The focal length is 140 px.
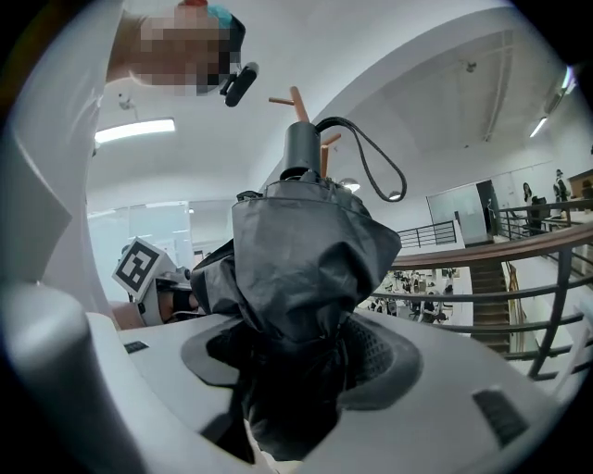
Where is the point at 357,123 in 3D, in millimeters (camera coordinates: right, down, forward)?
(1218, -2342, 2314)

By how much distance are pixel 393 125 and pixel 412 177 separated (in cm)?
252.3

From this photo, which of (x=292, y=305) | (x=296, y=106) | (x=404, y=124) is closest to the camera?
(x=292, y=305)

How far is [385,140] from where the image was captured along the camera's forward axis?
2.75m

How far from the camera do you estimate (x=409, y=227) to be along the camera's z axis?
4.97 metres

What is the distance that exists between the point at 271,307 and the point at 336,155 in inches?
152.05

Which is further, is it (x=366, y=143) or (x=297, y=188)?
(x=366, y=143)

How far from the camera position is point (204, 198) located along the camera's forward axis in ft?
7.95

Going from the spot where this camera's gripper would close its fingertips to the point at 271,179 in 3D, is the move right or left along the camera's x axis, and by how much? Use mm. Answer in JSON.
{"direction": "left", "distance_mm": 398}

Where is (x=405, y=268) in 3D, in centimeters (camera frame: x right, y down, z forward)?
(60.2, 18.5, 66.6)

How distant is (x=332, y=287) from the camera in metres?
0.07

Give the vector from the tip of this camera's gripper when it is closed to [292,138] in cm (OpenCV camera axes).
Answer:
(0.1, -14.4, 0.8)

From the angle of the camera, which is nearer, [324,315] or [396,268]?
[324,315]

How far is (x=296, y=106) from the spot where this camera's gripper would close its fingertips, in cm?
57.9

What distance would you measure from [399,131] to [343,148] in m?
1.50

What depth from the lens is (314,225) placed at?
0.07 meters

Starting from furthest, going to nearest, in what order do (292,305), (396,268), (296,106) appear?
1. (396,268)
2. (296,106)
3. (292,305)

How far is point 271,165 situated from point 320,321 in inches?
84.16

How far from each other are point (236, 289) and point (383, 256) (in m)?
0.10

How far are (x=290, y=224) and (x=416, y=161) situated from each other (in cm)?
552.5

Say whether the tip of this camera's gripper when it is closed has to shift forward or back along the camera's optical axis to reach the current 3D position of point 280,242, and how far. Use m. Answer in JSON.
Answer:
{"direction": "back", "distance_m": 0.034}

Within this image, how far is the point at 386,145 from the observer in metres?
2.93

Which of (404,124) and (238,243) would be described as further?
(404,124)

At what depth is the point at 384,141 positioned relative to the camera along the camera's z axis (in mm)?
2791

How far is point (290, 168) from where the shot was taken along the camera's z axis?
0.11m

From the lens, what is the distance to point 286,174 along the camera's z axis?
0.370 ft

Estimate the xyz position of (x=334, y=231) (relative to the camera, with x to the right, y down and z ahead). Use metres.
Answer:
(0.019, -0.002, 0.073)
